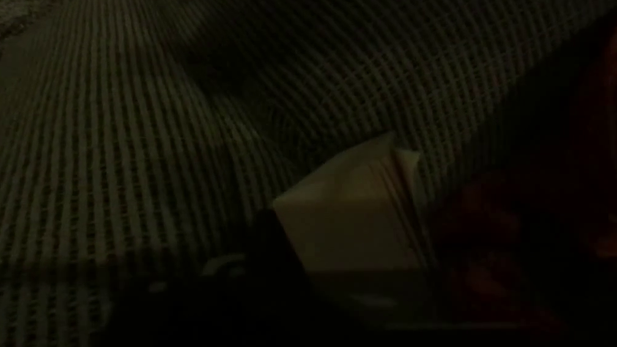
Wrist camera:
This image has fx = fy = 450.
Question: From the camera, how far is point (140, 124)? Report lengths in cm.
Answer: 19.1 cm

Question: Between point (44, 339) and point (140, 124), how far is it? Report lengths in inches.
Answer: 3.9 in

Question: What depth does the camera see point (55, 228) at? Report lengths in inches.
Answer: 5.8 in

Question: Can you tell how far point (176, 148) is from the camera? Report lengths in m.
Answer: 0.183 m

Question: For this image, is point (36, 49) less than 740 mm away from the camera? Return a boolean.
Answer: True

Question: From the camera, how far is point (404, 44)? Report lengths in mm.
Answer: 205 mm

